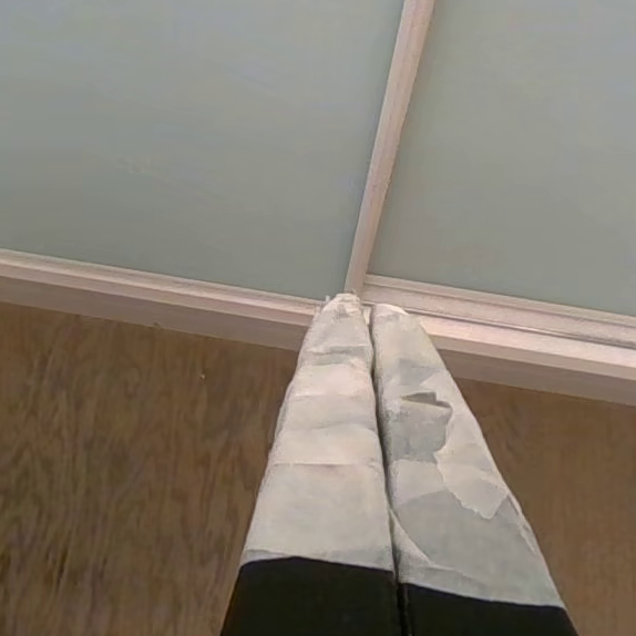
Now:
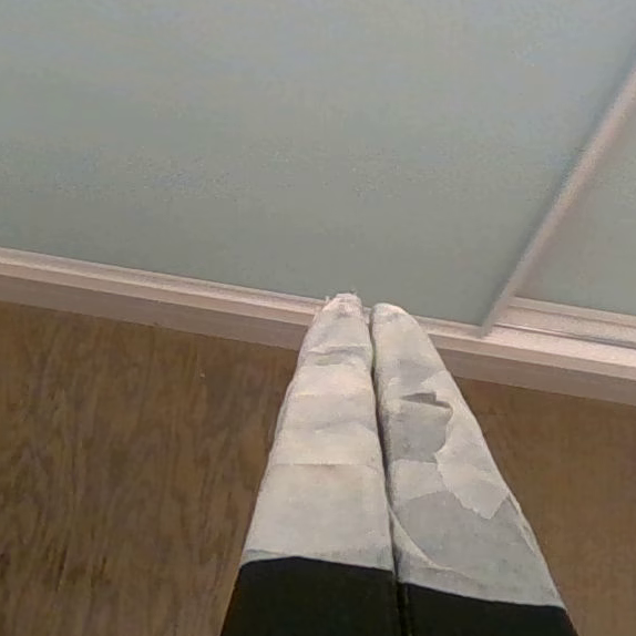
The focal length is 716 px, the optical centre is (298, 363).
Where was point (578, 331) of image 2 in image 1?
[578, 332]
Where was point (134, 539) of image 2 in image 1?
[134, 539]
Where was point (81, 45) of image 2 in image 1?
[80, 48]
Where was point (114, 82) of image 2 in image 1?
[113, 84]
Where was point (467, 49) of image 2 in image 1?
[464, 50]
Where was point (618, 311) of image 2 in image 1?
[618, 312]
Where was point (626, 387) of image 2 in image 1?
[626, 387]
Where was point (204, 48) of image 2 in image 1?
[202, 50]
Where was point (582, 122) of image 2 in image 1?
[580, 123]
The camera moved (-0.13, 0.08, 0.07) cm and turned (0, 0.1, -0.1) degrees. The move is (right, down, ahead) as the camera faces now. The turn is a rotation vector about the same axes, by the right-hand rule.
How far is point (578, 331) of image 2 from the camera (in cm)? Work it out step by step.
In image 1: (578, 332)
Lens distortion: small
Without the rotation = (578, 332) rotated by (0, -0.1, 0.1) degrees = (577, 333)
Parallax in y = 333 - 331 = 2 px, too small to triangulate
Estimated depth ~ 73.9 cm
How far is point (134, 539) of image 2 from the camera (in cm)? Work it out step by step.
In image 1: (134, 539)
Lens distortion: small
Without the rotation = (134, 539) rotated by (0, -0.1, 0.1) degrees = (132, 539)
Parallax in x = 132 - 134 = -2 px, too small to triangulate
Estimated depth ~ 68.1 cm
